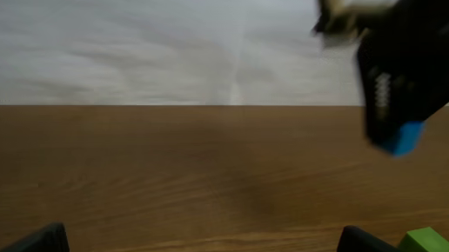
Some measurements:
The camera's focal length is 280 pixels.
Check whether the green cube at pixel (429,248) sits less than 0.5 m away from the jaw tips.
Yes.

